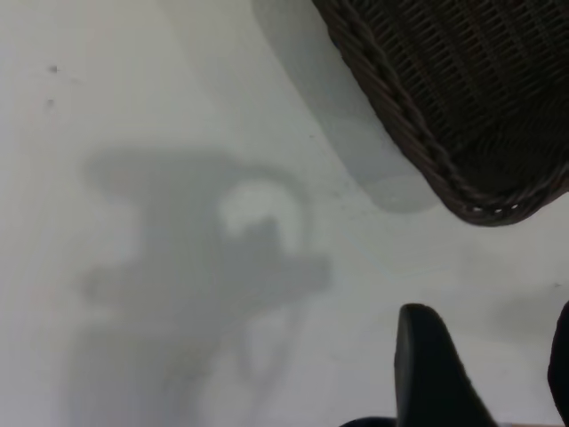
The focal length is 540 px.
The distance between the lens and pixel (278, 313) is 36.6 centimetres.
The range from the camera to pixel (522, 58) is 37.0 centimetres.
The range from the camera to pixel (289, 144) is 36.3 centimetres.
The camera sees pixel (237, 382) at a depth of 36.3 centimetres.
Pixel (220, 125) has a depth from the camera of 35.4 centimetres.
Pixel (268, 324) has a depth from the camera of 36.5 centimetres.
